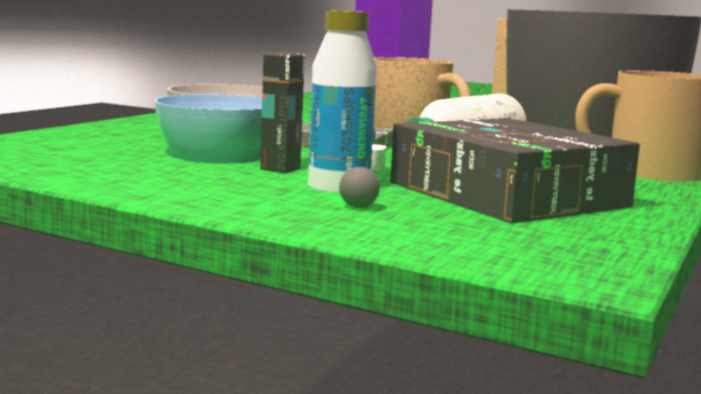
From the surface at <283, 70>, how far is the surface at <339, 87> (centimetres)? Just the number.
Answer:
7
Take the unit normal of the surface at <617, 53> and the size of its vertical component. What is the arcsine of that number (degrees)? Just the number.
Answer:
4
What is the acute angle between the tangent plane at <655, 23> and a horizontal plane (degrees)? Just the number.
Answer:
88
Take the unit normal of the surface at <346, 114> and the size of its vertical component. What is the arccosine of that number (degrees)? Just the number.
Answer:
90
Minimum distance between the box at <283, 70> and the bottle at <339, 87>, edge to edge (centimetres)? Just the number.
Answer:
3
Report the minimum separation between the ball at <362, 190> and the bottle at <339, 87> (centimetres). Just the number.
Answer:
3
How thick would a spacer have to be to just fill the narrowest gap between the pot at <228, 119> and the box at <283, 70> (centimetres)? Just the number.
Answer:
1
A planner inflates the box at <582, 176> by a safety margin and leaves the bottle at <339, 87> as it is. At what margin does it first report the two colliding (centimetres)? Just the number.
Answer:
2
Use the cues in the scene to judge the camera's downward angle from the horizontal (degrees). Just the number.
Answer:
13
